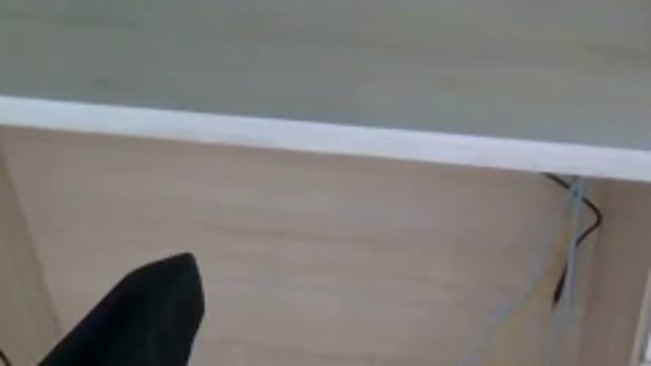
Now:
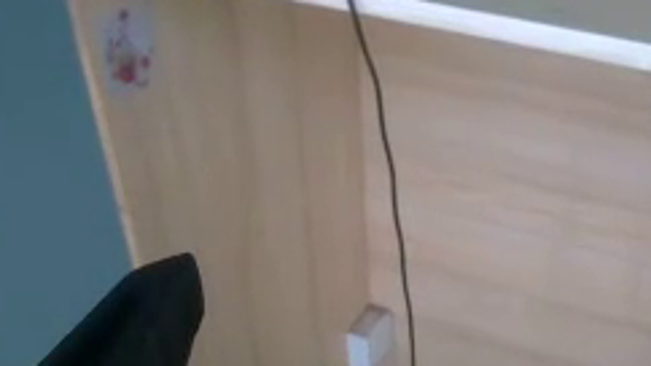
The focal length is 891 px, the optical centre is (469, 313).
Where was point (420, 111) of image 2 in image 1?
[76, 169]
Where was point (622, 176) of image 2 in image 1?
[312, 209]
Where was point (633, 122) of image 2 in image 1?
hidden
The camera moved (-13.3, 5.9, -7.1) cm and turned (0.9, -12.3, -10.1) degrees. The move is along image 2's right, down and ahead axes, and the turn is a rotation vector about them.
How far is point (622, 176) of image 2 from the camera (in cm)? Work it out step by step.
Match in image 1: (312, 209)
Lens distortion: small
Without the rotation = (312, 209) rotated by (-0.9, 12.3, 10.1) degrees = (523, 216)
Disparity in x = 523 - 622 = -99 px
Pixels from centre = 523 - 469 = 54 px
Depth = (focal length · move right - pixels from centre · move ahead) / disparity = (891 · (-13.3) - 54 · (-7.1)) / (-99) = (-11850.3 - (-383.4)) / (-99) = -11466.9 / (-99) = 115.8 cm
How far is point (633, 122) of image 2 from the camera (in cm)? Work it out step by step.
Match in image 1: hidden, so can't triangulate
Depth by eye ≈ 109.2 cm
